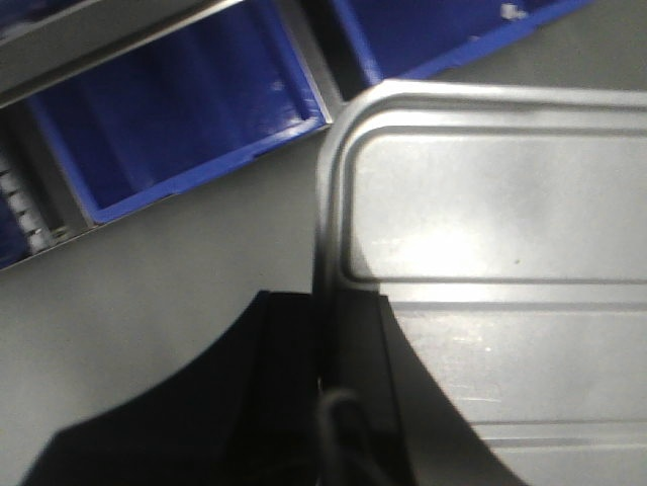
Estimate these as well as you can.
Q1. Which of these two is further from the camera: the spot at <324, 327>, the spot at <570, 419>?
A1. the spot at <570, 419>

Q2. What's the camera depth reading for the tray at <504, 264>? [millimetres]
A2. 138 millimeters

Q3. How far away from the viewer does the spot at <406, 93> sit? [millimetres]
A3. 118 millimeters

